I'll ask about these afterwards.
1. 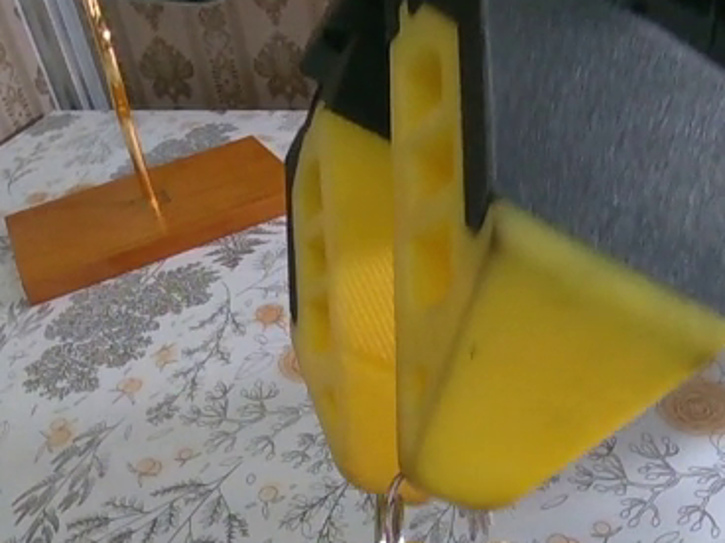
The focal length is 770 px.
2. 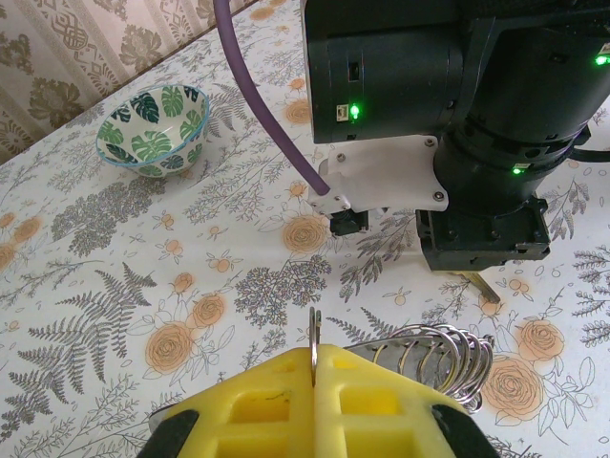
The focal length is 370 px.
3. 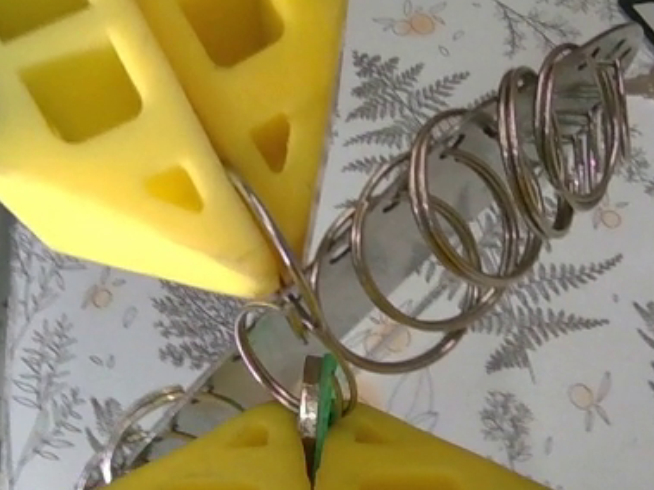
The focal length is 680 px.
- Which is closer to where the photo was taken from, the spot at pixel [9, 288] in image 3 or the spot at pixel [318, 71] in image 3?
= spot at pixel [318, 71] in image 3
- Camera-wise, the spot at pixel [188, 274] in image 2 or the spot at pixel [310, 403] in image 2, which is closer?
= spot at pixel [310, 403] in image 2
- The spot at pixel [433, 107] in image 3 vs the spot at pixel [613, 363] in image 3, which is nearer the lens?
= spot at pixel [613, 363] in image 3
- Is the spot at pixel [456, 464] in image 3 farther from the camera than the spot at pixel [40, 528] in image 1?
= no
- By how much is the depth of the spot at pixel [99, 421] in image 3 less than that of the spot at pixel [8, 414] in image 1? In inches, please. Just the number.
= 7.3
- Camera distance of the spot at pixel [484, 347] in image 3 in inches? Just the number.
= 9.9
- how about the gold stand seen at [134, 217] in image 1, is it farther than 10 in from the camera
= yes
